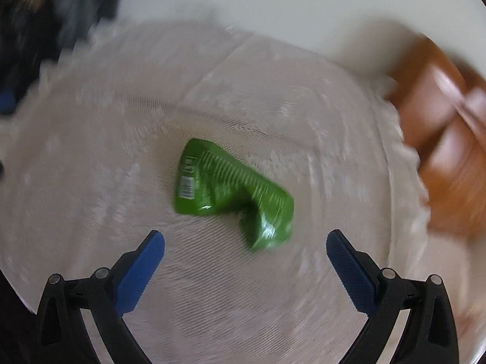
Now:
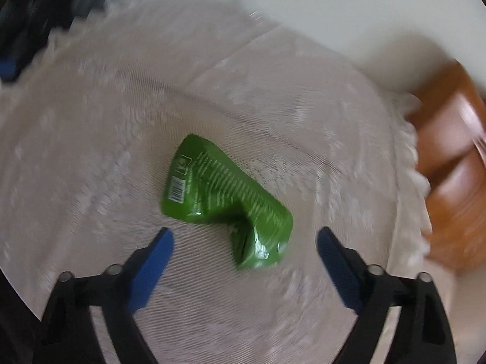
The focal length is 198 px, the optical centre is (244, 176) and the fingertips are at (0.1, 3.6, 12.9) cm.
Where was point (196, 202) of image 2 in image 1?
[205, 196]
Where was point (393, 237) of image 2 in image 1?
[391, 208]
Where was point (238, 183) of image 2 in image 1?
[240, 172]
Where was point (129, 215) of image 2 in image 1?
[144, 219]
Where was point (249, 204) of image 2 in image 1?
[252, 188]
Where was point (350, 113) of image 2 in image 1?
[330, 103]
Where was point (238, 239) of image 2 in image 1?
[247, 224]
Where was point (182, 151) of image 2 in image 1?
[186, 154]
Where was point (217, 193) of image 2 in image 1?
[222, 183]
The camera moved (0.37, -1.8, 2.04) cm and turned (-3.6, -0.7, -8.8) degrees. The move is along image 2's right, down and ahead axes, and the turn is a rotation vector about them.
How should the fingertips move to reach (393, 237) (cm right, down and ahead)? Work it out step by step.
Match in image 1: (391, 208)
Lens distortion: too large to triangulate
Depth ≈ 18.6 cm
Right of the camera ≈ 18.5 cm
Down from the camera ≈ 7.6 cm
From the fingertips = (right, down, depth) - fingertips = (18.5, 7.6, 18.6) - (0.1, 3.6, 12.9) = (18.4, 4.0, 5.7) cm
Is that point where the fingertips would close? no
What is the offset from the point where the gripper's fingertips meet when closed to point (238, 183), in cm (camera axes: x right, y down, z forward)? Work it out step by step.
Match in image 1: (240, 172)
Lens distortion: small
Without the rotation = (240, 172) rotated by (3.6, 0.7, 8.8) degrees = (244, 159)
Shift in y = 159 - 183 = -24 px
Pixels from centre = 159 - 176 = -17 px
Depth = (focal length × move down - pixels from centre × move ahead) / shift = (198 × (-1.8) - (-17) × 2.04) / (-24) = (-356.4 - (-34.68)) / (-24) = -321.72 / (-24) = 13.4 cm
Right of the camera = (x - centre x) × depth / focal length = (238 - 244) × 13.4 / 198 = -0.4 cm
Down from the camera = (y - centre y) × depth / focal length = (183 - 176) × 13.4 / 198 = 0.5 cm
From the fingertips = (right, down, depth) - fingertips = (-0.4, 0.5, 13.4) - (0.1, 3.6, 12.9) = (-0.5, -3.1, 0.5) cm
Is that point where the fingertips would close? no
